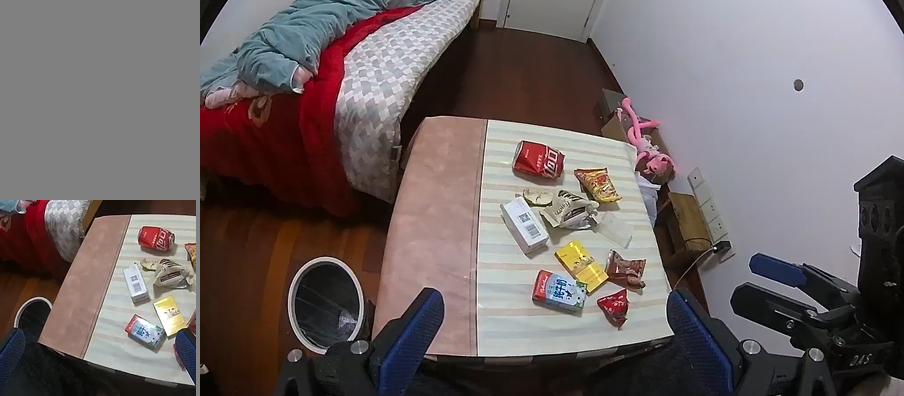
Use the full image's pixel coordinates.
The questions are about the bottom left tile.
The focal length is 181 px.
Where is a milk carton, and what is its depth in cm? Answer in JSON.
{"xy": [144, 330], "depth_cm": 39.3}
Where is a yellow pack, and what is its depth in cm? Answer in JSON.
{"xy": [169, 316], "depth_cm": 40.9}
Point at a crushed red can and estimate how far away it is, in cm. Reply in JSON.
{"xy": [156, 238], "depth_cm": 51.0}
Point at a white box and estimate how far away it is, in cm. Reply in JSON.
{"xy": [136, 285], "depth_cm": 46.7}
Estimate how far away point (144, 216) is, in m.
0.653
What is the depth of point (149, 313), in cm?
44.6
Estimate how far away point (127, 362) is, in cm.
39.7
